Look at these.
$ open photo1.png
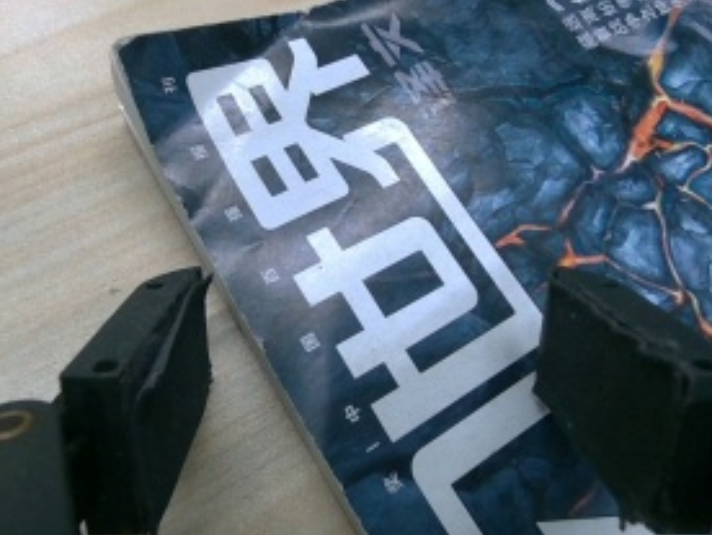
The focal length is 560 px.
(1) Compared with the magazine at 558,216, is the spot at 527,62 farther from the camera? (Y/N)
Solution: Y
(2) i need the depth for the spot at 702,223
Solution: Approximately 117 mm
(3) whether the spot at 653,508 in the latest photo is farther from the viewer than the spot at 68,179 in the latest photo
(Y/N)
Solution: N
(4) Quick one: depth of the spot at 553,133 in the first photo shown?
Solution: Approximately 121 mm
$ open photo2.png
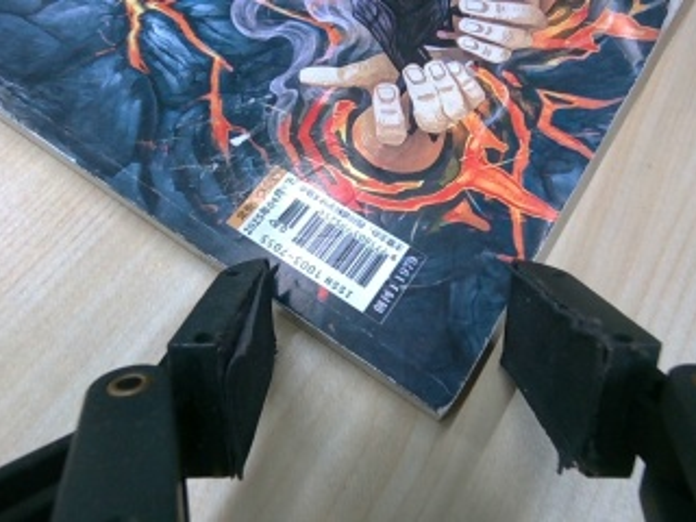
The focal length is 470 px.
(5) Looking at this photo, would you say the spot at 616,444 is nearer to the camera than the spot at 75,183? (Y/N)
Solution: Y
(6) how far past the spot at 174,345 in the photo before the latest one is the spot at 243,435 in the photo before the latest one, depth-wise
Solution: Approximately 29 mm
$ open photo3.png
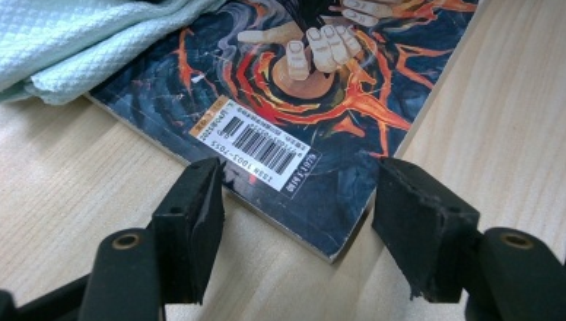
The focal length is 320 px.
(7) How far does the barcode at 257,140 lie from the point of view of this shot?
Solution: Approximately 111 mm
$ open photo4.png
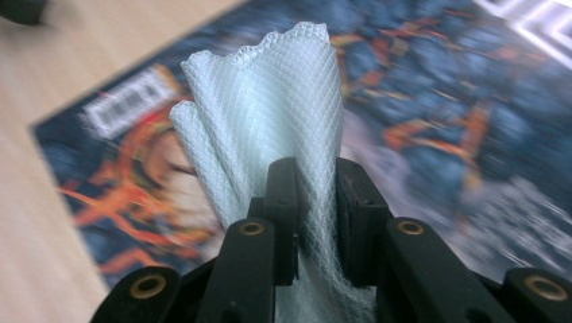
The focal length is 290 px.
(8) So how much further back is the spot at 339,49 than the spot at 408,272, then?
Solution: Approximately 84 mm
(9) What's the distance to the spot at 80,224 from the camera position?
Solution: Approximately 115 mm
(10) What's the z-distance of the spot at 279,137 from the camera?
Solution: Approximately 98 mm
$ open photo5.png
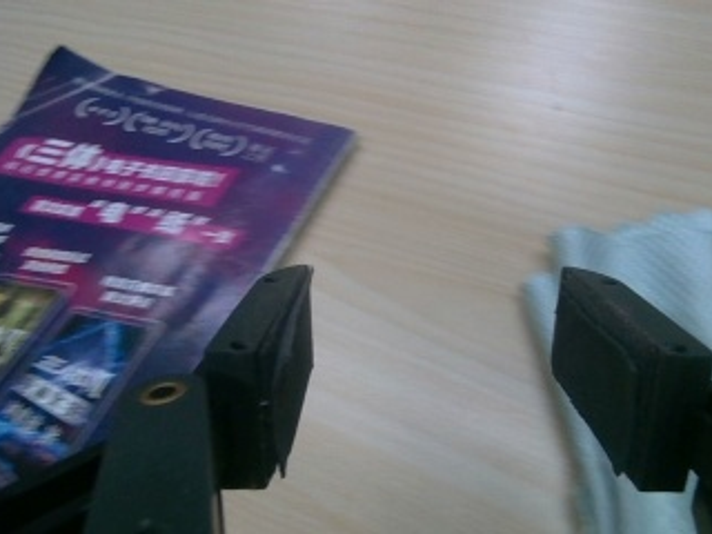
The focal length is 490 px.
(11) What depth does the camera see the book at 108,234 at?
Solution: Approximately 221 mm
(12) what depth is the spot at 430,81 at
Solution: Approximately 256 mm
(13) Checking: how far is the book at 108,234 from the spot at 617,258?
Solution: Approximately 215 mm
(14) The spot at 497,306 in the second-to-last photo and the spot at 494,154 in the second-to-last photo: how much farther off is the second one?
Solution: Approximately 73 mm
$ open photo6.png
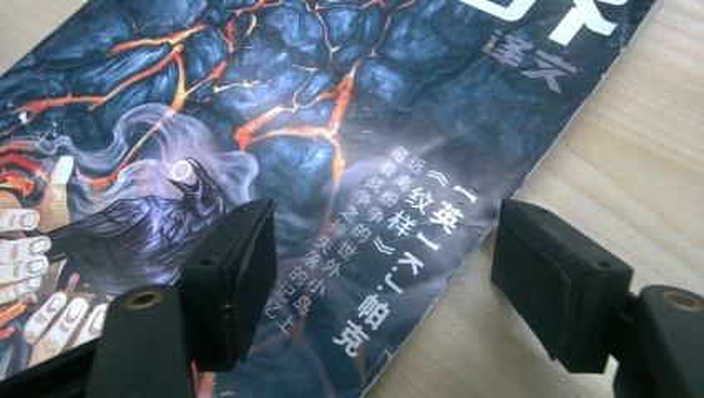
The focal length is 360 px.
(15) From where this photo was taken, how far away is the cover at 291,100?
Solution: Approximately 124 mm
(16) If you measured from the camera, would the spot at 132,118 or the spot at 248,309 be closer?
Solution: The spot at 248,309
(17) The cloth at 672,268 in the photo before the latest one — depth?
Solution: Approximately 175 mm
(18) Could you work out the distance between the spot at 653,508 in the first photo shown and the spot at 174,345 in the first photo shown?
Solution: Approximately 63 mm
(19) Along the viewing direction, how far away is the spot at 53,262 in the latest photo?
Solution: Approximately 115 mm
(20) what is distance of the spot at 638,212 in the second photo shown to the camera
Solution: Approximately 124 mm
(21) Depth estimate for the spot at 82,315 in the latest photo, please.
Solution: Approximately 109 mm
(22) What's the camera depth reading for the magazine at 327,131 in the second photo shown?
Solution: Approximately 114 mm
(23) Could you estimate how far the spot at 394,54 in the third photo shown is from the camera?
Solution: Approximately 131 mm
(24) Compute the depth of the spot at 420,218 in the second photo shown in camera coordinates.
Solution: Approximately 103 mm
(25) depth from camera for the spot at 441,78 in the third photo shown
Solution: Approximately 135 mm
